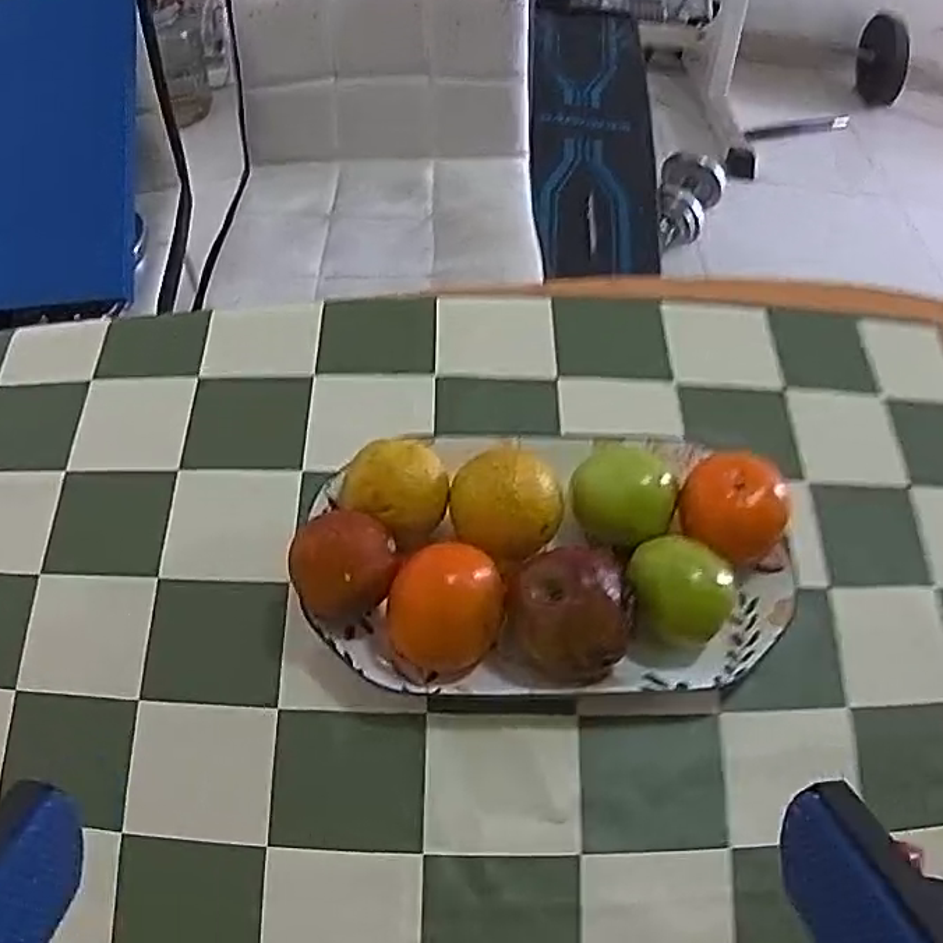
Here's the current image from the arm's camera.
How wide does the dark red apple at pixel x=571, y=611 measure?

approx. 6.0 cm

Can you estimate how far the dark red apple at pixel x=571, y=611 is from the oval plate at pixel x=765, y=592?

approx. 13.2 cm

